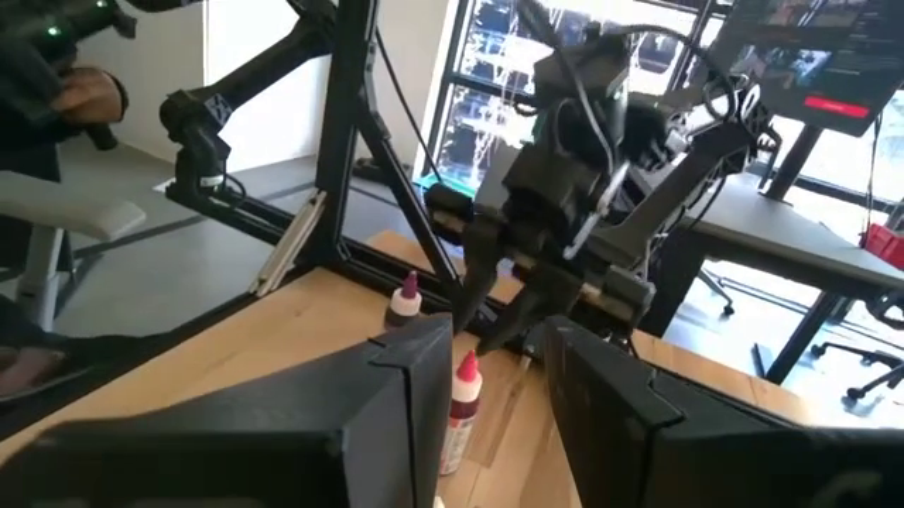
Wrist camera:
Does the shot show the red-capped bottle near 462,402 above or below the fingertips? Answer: Below.
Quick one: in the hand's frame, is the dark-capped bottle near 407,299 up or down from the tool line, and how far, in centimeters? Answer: 13.8cm down.
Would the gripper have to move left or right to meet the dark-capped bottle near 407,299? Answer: Left.
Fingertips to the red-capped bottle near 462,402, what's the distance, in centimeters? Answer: 26.1cm.
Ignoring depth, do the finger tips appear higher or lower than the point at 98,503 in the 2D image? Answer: Higher.
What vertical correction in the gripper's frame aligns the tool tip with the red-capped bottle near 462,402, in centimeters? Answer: 17.6cm down.
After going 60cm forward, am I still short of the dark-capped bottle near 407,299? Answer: Nope.
